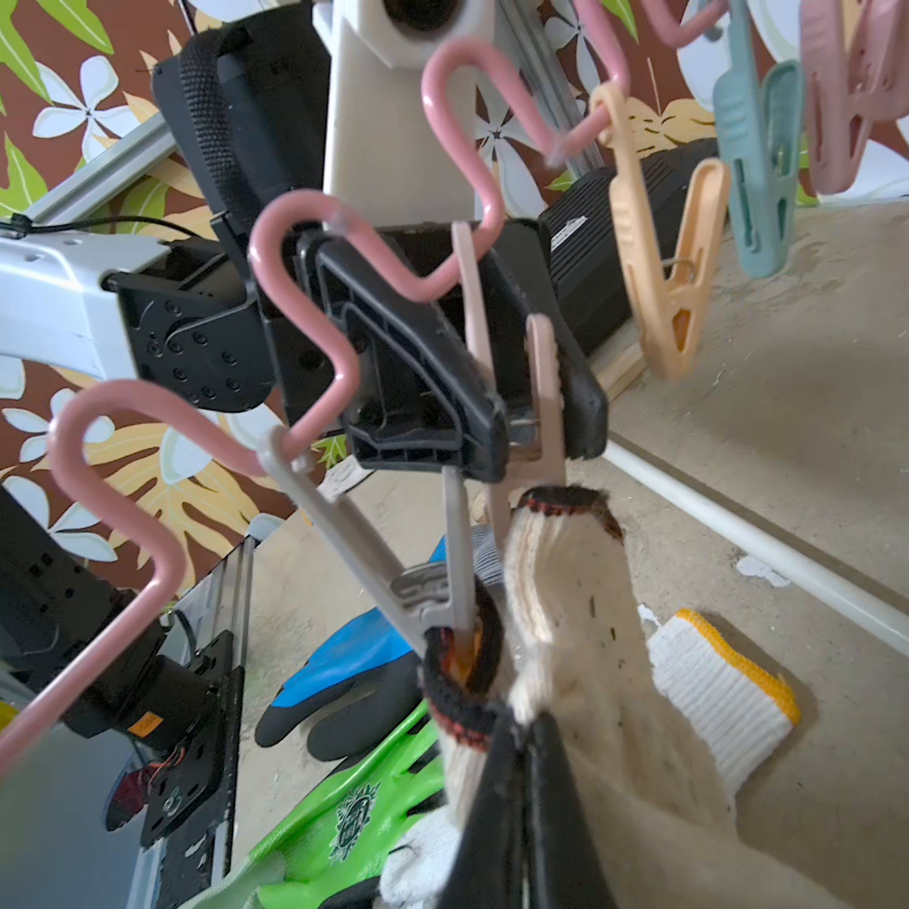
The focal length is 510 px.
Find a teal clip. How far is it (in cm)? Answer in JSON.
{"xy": [759, 115], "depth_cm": 15.1}
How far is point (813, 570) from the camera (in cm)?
25.3
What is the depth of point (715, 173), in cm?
14.9
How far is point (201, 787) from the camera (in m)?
0.412
